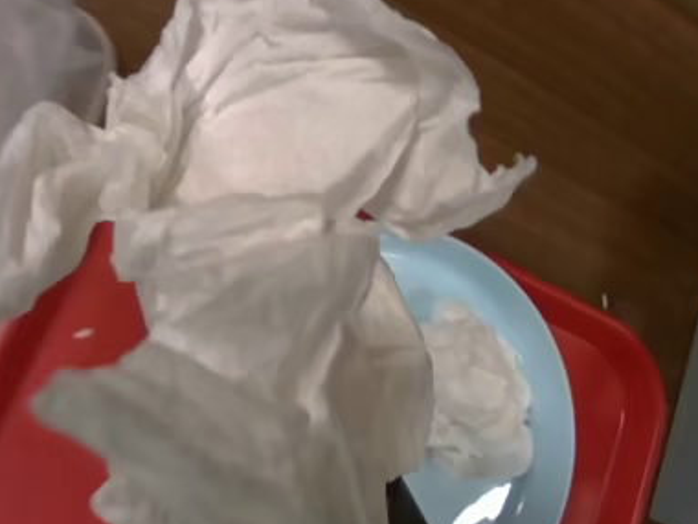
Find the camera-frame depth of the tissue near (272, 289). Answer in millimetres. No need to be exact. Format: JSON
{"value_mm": 101}
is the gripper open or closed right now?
i can't tell, since most of the gripper is hidden from view and only a bit of something dark shows at the bottom edge.
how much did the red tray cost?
i can't tell what the tray cost from a photo.
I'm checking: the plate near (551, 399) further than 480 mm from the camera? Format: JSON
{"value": false}
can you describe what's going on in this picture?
crumpled white tissues fill much of the view, close to the camera and covering part of a red tray. a light blue plate sits on the tray with another crumpled white wad on it. the tray is on a brown wooden surface, and there's something whitish and see-through in the top left corner.
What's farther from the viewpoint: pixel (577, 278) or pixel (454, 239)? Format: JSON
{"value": "pixel (577, 278)"}
